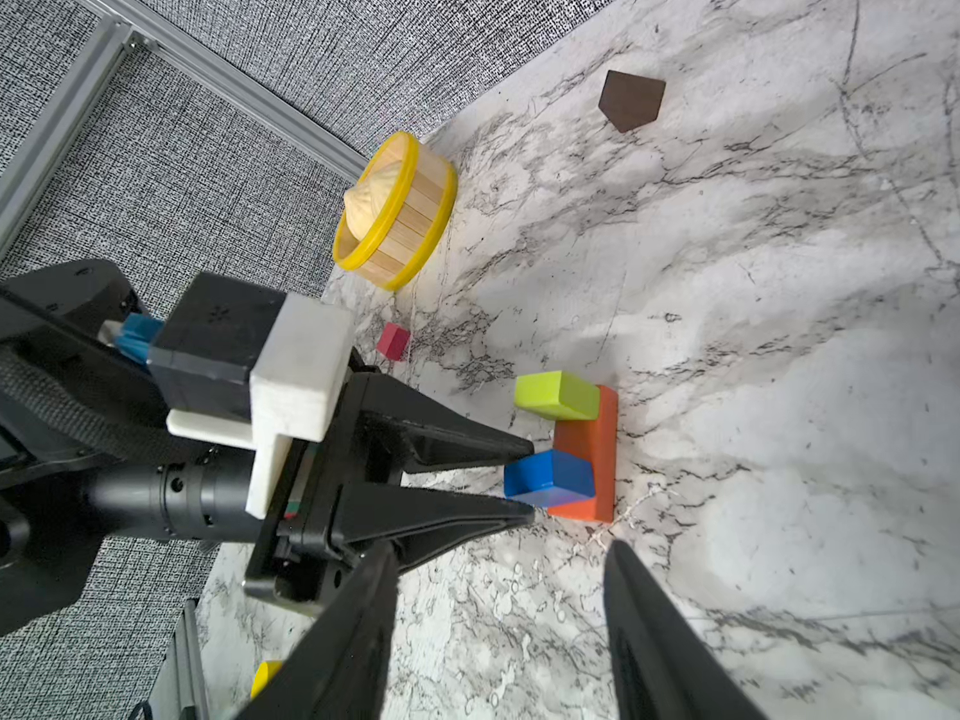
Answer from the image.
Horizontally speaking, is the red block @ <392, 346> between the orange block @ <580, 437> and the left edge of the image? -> yes
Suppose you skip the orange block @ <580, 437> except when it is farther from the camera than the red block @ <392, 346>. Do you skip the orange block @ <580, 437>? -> yes
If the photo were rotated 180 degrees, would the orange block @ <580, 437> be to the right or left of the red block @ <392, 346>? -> left
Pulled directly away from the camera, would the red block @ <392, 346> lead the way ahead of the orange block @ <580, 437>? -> yes
